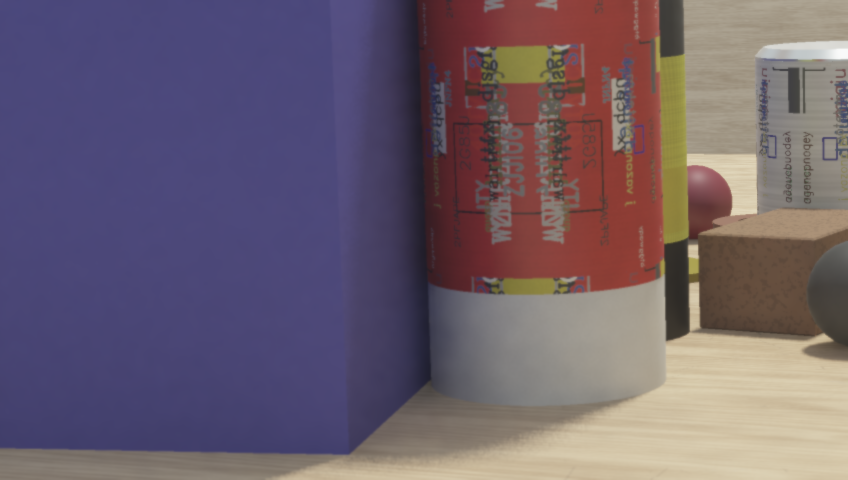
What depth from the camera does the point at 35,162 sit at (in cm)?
73.0

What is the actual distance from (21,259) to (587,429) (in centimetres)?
19.8

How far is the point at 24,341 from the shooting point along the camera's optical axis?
2.429 feet

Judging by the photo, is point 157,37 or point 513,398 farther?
point 513,398

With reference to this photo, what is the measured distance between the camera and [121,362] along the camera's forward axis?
734 mm

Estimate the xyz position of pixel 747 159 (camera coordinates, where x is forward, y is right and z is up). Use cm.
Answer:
(156.2, 22.9, 5.7)

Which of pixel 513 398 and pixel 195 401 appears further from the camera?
pixel 513 398

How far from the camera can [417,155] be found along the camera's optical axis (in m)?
0.816

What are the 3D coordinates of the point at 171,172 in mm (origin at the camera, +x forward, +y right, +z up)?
(720, -82, 22)

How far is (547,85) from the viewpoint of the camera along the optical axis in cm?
76.7

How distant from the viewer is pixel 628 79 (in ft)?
2.554

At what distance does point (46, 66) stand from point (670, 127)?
27.6cm

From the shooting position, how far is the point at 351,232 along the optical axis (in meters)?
0.724

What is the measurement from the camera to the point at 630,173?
2.569ft

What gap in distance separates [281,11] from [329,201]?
63mm

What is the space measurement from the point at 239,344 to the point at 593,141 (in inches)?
5.79

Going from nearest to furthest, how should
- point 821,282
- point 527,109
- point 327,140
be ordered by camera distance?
point 327,140 → point 527,109 → point 821,282
